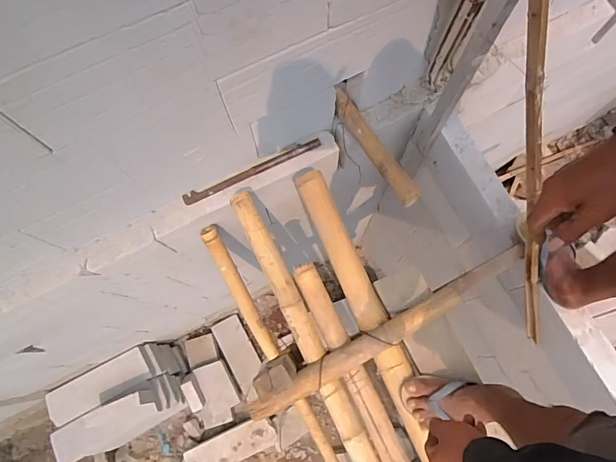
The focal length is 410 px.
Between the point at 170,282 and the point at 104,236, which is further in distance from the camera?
the point at 170,282

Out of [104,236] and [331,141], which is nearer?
[104,236]

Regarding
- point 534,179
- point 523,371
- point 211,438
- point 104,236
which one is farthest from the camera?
point 211,438

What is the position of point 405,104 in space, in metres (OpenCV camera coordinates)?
(0.292, -0.381, 1.225)

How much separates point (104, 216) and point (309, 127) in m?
0.60

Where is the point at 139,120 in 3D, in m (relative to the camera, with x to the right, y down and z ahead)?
(-0.331, -0.216, 0.802)

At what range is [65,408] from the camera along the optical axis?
208.5 cm

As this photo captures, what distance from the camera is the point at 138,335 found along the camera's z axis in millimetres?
2071

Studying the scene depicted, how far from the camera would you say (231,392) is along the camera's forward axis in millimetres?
2655

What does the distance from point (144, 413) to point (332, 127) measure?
1.94 m

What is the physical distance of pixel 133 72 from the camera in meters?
0.69

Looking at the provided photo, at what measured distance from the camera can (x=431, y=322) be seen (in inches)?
37.36

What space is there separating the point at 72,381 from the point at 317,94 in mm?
1959

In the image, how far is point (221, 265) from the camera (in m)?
1.25

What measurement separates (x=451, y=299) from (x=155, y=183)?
2.485ft

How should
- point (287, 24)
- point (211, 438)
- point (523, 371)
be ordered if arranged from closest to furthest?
point (287, 24) < point (523, 371) < point (211, 438)

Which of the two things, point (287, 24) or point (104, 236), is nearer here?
point (287, 24)

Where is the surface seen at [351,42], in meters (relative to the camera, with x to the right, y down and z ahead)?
(0.099, -0.423, 0.916)

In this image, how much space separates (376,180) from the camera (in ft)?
5.80

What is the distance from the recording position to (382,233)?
2.26 meters

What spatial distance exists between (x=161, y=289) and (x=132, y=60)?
1071 millimetres

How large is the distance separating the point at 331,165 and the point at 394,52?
0.38 m

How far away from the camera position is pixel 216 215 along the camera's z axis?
3.933ft
